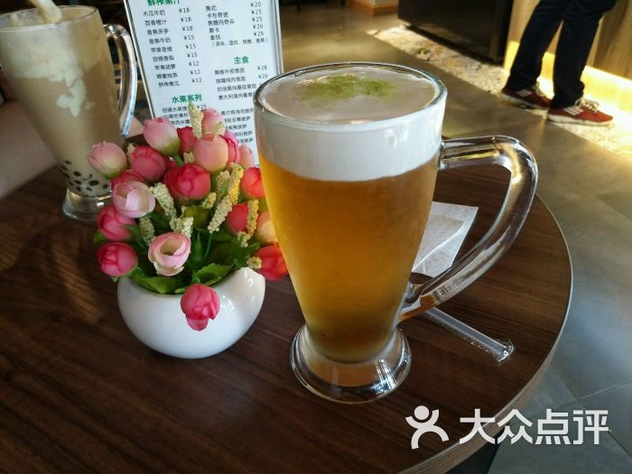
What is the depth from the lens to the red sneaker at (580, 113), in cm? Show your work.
Edge pixels: (546, 113), (613, 117)
Real span parallel to the image plane: about 33.9 cm
Apparent span = sqrt((613 - 546)^2 + (117 - 113)^2) = 67 px
Focal length: about 470 px
Distance from the camera = focal length * real span / apparent span = 470 * 33.9 / 67 = 237.8 cm
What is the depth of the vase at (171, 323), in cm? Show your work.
Edge pixels: (119, 309), (265, 296)
Real span parallel to the image plane: about 10.4 cm
Apparent span = sqrt((265 - 119)^2 + (309 - 296)^2) = 147 px
Distance from the camera = focal length * real span / apparent span = 470 * 10.4 / 147 = 33.3 cm
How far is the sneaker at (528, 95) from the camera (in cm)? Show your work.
Edge pixels: (503, 98), (549, 98)
Real span parallel to the image plane: about 25.8 cm
Apparent span = 549 - 503 = 46 px
Distance from the camera = focal length * real span / apparent span = 470 * 25.8 / 46 = 263.6 cm
